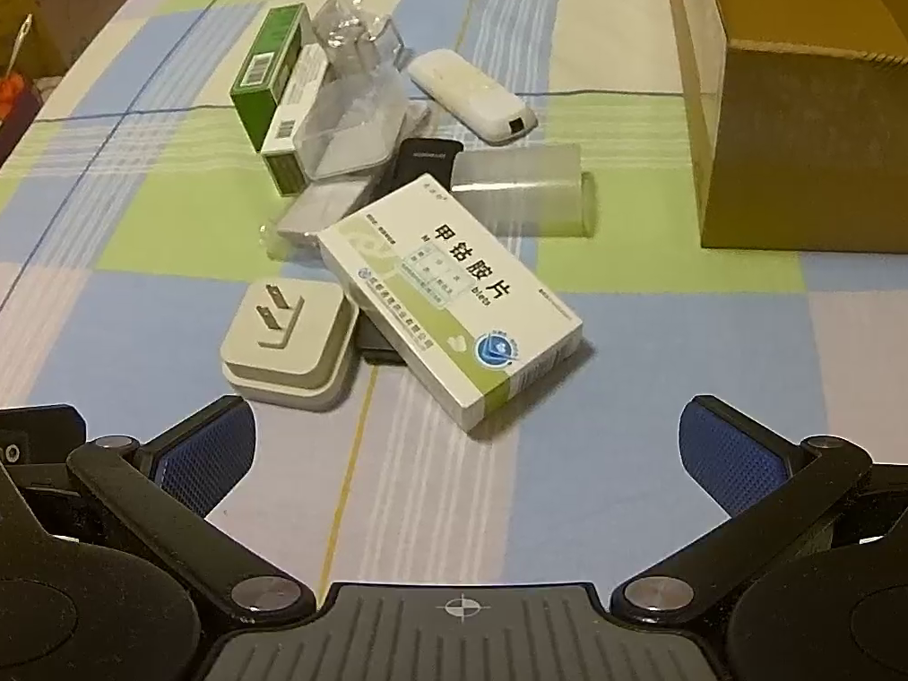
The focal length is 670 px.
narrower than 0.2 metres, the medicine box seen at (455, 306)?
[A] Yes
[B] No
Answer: [A] Yes
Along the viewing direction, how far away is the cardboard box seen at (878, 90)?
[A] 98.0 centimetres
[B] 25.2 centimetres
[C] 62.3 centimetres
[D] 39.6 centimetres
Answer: [B] 25.2 centimetres
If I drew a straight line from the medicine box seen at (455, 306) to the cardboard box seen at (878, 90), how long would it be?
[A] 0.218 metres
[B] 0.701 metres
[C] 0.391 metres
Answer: [A] 0.218 metres
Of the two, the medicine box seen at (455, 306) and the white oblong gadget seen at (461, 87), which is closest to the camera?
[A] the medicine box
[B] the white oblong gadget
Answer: [A] the medicine box
